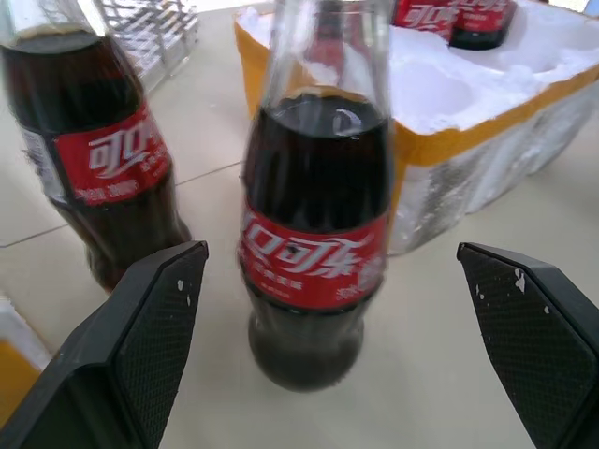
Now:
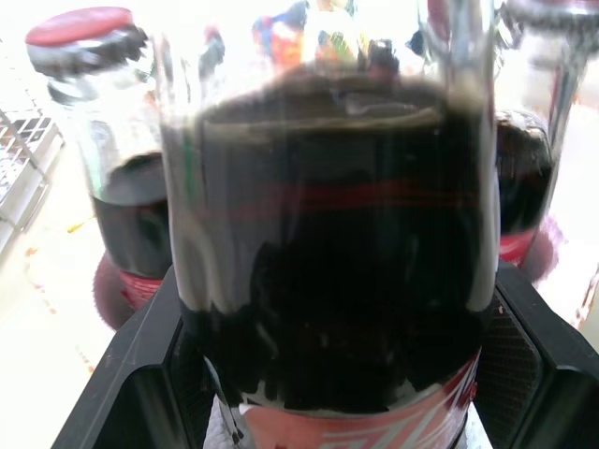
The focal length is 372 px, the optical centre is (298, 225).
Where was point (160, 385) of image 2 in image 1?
moved
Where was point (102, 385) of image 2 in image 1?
on the gripper
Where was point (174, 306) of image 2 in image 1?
on the gripper
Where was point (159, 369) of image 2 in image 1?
on the gripper
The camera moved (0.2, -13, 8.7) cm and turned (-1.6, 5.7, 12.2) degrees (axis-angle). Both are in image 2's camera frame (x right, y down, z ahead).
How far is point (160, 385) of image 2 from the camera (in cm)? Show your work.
Same point in image 1: it moved, so can't triangulate
Depth ≈ 5.9 cm
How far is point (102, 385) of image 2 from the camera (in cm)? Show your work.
Same point in image 1: it moves with the camera, so can't triangulate
Depth ≈ 5.6 cm
